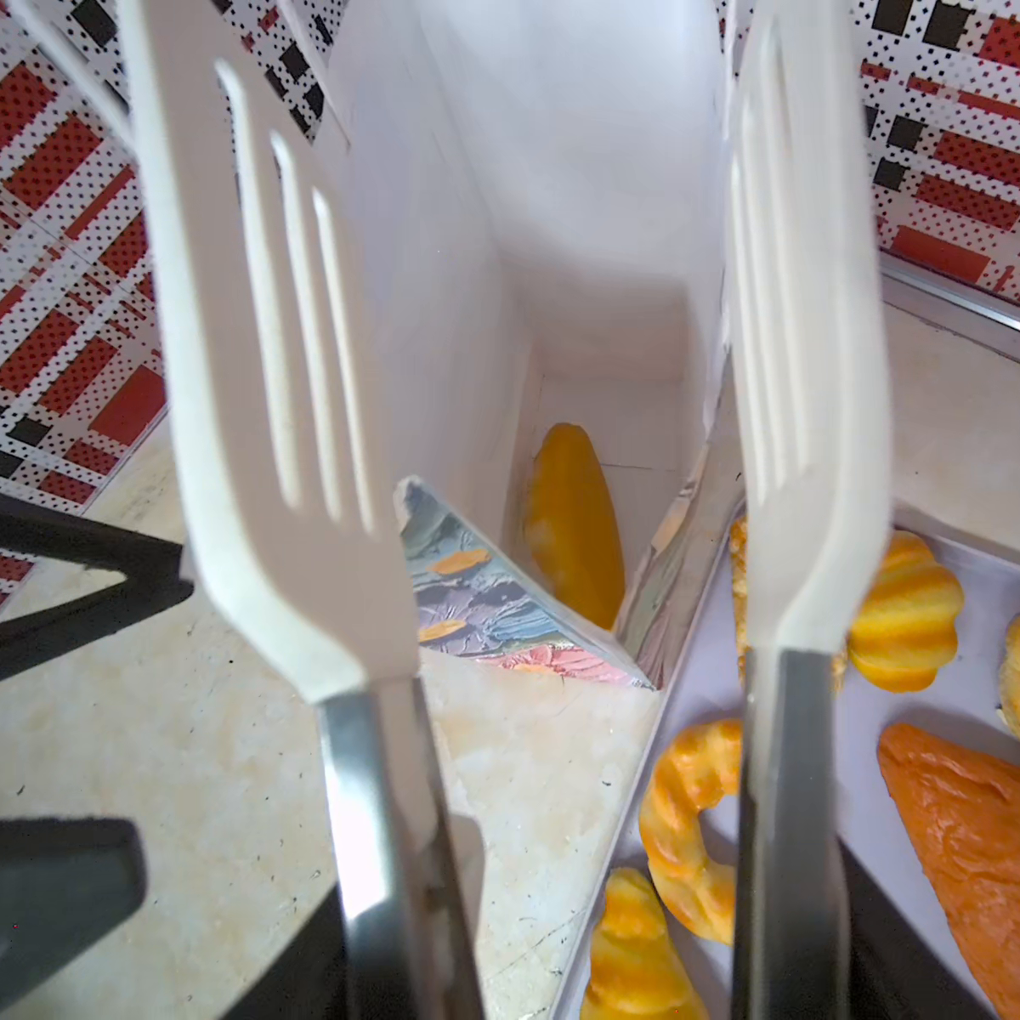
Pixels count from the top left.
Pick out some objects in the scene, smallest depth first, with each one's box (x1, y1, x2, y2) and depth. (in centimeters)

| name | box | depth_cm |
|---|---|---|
| round golden bread | [580, 868, 708, 1020] | 28.5 |
| yellow ring-shaped bread | [639, 719, 742, 945] | 31.8 |

